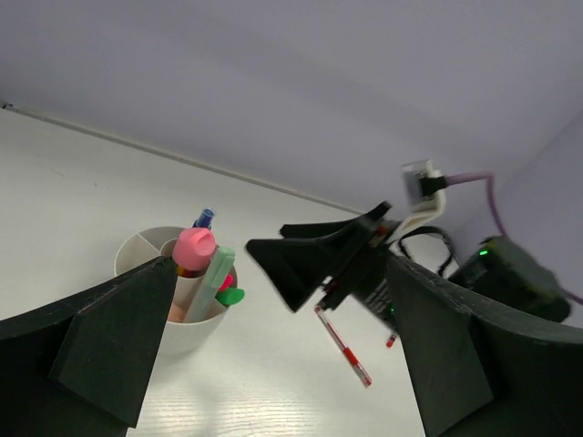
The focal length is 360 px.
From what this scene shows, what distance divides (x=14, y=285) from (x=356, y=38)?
0.669 m

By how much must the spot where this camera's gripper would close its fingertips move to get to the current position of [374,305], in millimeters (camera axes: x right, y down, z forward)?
(73, 52, 148)

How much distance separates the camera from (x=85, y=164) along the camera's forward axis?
0.600 meters

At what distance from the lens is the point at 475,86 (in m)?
0.786

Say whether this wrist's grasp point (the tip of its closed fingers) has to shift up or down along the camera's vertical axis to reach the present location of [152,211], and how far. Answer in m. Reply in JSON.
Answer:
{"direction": "up", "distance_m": 0.036}

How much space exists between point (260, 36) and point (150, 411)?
61.1cm

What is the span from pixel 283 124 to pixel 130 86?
307 mm

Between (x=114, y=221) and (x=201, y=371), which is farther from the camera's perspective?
(x=114, y=221)

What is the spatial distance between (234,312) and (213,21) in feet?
1.619

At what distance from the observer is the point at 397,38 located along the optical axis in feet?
2.256

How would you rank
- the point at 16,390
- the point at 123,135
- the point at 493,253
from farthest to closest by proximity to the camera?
the point at 123,135
the point at 493,253
the point at 16,390

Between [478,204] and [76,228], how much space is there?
102.5cm

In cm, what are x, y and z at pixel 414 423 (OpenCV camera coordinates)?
(18.6, 30.9, 54.4)

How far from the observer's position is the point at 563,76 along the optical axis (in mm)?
807

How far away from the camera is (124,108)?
0.689 metres

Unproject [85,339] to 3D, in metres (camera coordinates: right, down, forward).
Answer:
(-0.052, 0.029, 0.088)

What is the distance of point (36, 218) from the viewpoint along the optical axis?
1.584ft

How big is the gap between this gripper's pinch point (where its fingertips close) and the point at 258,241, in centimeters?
17.2

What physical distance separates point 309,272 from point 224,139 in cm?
55.0

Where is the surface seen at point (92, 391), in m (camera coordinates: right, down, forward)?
(-0.052, 0.043, 0.091)

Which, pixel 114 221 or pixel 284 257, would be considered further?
pixel 114 221

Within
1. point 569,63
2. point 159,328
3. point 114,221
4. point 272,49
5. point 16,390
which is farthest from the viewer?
point 569,63

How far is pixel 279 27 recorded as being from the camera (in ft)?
2.097

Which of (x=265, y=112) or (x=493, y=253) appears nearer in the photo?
(x=493, y=253)

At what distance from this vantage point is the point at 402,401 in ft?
1.850

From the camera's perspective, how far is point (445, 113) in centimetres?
82.2

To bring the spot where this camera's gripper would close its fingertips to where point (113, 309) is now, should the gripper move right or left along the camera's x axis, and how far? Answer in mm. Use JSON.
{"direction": "left", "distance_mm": 46}
